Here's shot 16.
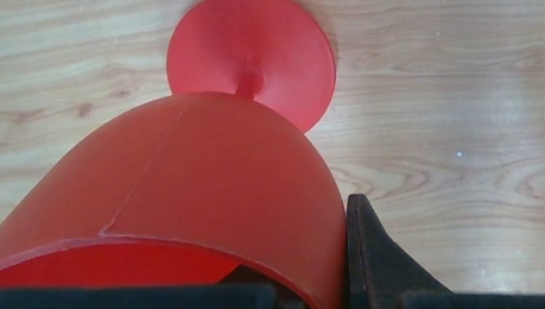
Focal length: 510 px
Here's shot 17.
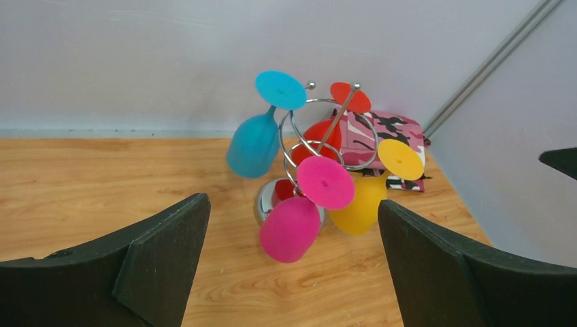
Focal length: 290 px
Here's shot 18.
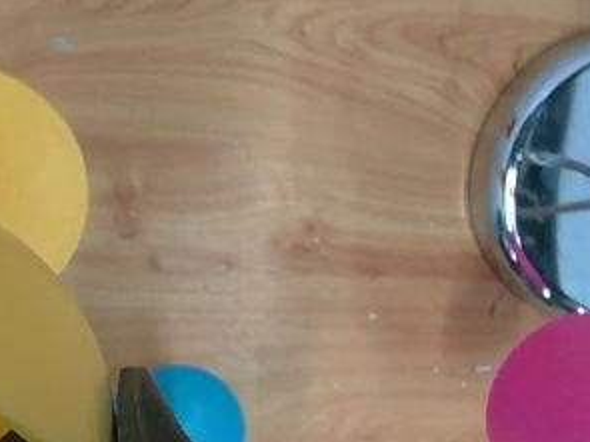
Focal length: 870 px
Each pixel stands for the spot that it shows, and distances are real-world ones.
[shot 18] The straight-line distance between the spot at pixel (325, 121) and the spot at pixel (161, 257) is 4.0 inches.
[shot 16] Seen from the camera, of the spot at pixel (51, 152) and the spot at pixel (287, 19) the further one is the spot at pixel (51, 152).
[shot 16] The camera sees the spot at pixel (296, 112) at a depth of 9.2 inches.
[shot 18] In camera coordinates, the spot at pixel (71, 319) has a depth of 5.0 inches.
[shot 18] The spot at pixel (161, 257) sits 16.2 inches from the camera.
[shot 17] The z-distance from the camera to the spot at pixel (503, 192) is 30.7 inches.
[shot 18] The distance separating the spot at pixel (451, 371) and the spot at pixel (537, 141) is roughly 4.9 inches.
